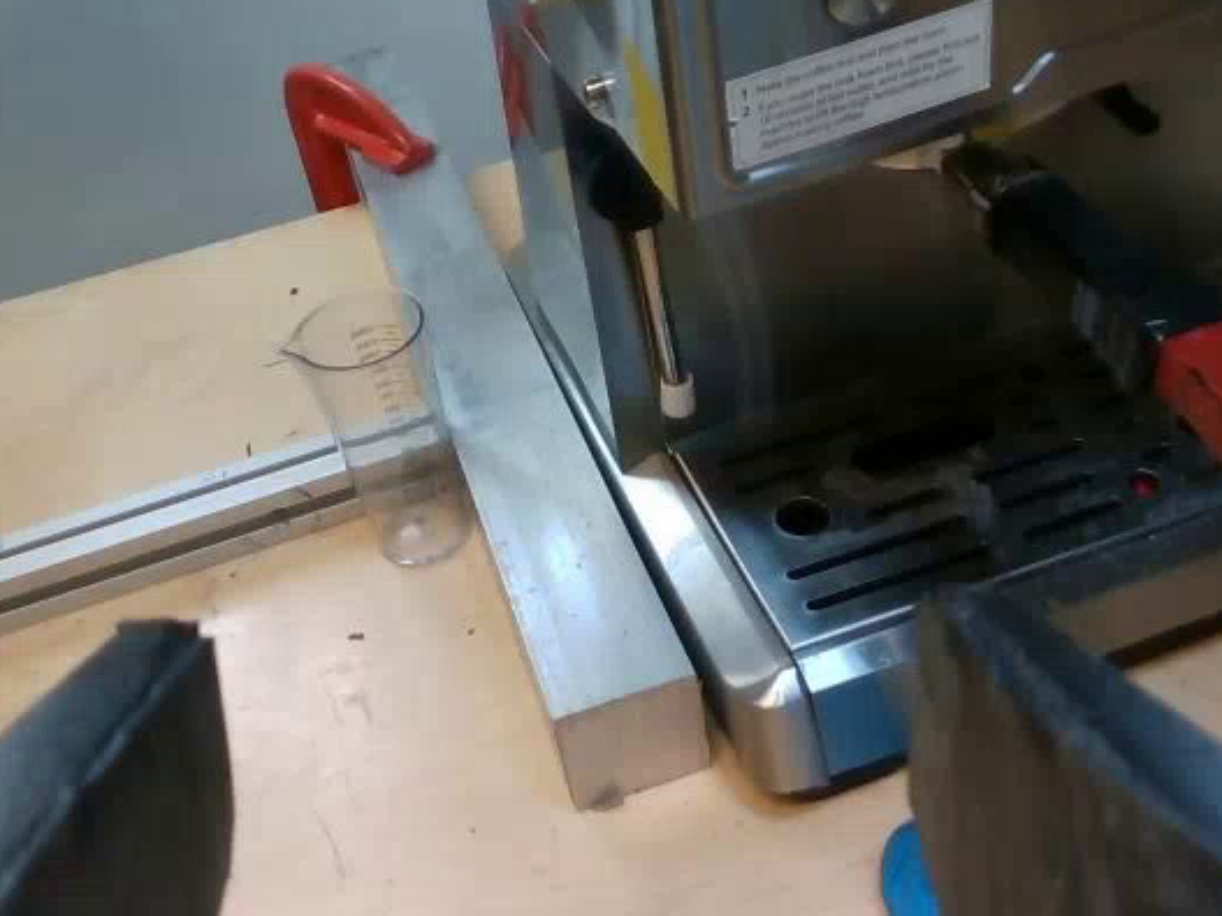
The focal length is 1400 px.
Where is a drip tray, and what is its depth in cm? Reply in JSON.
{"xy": [930, 499], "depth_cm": 50.1}
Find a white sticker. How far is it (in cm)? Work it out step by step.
Position in the image: (861, 82)
Edge pixels: (730, 128), (991, 45)
Size in the image = √((991 − 730)² + (128 − 45)²) = 274 px
Real size ≈ 6.9 cm
Depth = focal length × real size / size in the image = 1400 × 6.9 / 274 = 35.3 cm
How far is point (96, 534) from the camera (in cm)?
61.5
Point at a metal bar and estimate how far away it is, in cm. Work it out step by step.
Position in the image: (513, 430)
Edge pixels: (470, 488), (588, 448)
Size in the image = √((588 − 470)² + (488 − 448)²) = 125 px
Real size ≈ 5.0 cm
Depth = focal length × real size / size in the image = 1400 × 5.0 / 125 = 56.0 cm
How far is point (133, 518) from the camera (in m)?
0.619
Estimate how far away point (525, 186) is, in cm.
58.2
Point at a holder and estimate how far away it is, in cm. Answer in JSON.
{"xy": [1070, 256], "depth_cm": 35.8}
